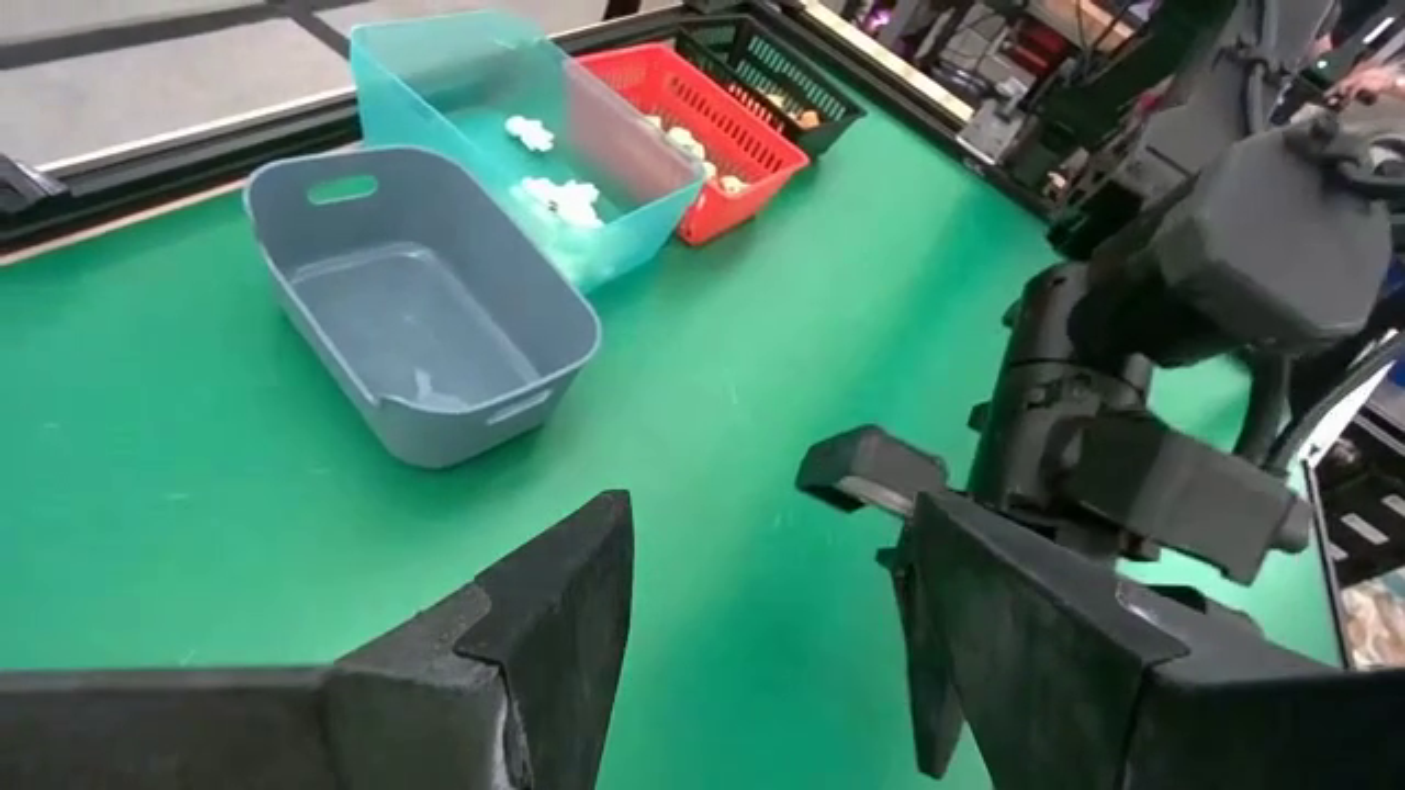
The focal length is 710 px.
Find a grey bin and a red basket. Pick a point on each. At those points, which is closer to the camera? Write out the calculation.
Grey bin: pixel (446, 325), depth ~ 36.7 cm
Red basket: pixel (646, 73), depth ~ 53.8 cm
Comparison: 36.7 < 53.8
Answer: grey bin
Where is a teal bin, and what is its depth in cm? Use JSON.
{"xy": [462, 69], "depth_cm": 45.3}
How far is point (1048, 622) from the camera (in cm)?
7.1
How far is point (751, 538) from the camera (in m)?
0.370
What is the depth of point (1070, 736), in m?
0.069
